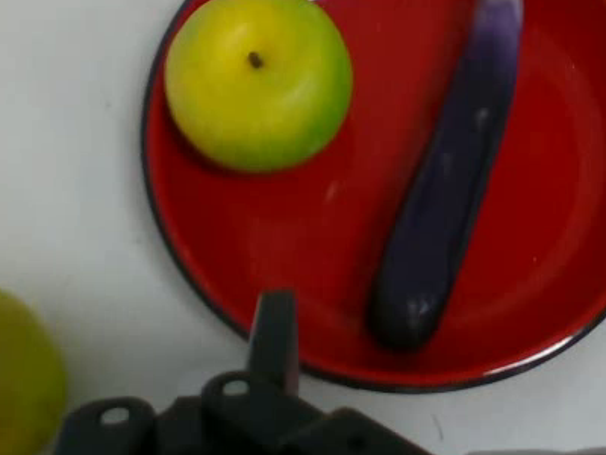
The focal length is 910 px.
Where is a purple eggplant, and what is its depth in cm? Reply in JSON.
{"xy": [453, 164], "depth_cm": 40.0}
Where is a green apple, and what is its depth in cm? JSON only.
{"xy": [259, 78], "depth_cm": 38.7}
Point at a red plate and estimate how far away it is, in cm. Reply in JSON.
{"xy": [588, 141], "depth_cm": 44.2}
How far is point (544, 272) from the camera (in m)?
0.422
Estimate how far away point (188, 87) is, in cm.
38.9
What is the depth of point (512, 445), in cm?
40.3
